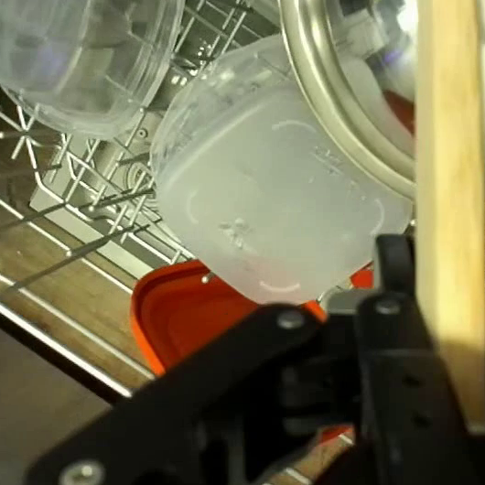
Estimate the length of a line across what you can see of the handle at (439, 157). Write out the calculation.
Actual size ~ 1.3 cm
Edge pixels: (415, 158), (483, 157)
Size in pixels = sqrt((483 - 415)**2 + (158 - 157)**2) = 68 px
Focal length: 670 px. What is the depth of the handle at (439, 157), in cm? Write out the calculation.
Distance = focal length * actual size / size in pixels = 670 * 1.3 / 68 = 12.8 cm
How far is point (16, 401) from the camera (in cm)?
105.6
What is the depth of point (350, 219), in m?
0.428
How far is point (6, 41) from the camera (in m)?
0.473
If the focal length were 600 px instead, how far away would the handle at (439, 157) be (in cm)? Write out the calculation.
Distance = focal length * actual size / size in pixels = 600 * 1.3 / 68 = 11.5 cm
